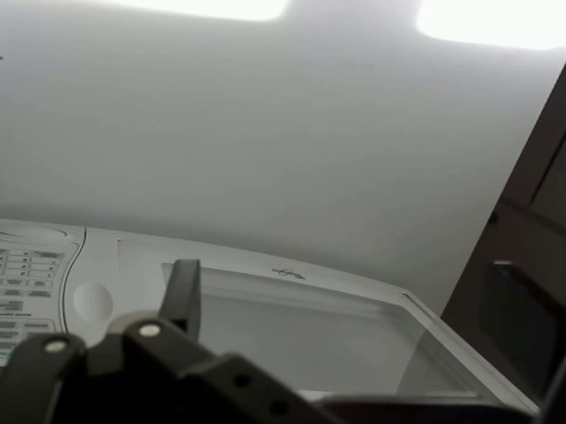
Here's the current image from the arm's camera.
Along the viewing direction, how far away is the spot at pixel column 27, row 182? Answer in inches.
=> around 19.5 in
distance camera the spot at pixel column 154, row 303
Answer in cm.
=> around 42.8 cm
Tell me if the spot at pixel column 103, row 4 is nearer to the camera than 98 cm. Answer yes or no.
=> yes
